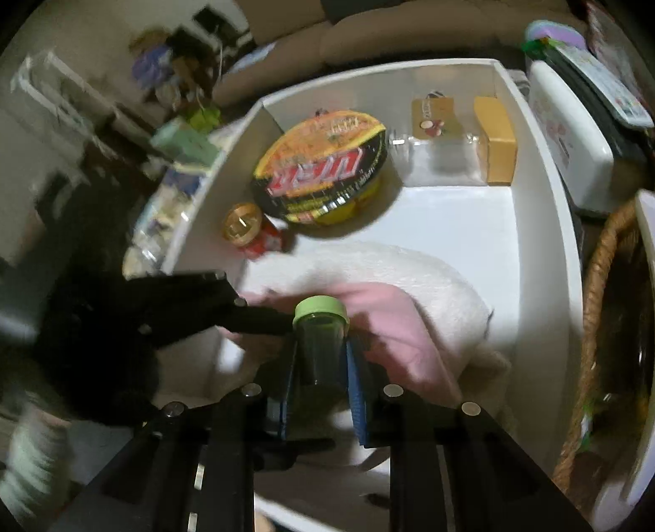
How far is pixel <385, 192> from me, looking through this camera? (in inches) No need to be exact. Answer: 11
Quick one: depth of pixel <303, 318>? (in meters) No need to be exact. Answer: 0.12
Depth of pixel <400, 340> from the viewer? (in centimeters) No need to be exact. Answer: 13
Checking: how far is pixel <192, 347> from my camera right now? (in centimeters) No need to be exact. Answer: 24
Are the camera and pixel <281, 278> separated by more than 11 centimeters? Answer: Yes.
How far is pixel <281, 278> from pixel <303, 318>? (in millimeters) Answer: 103
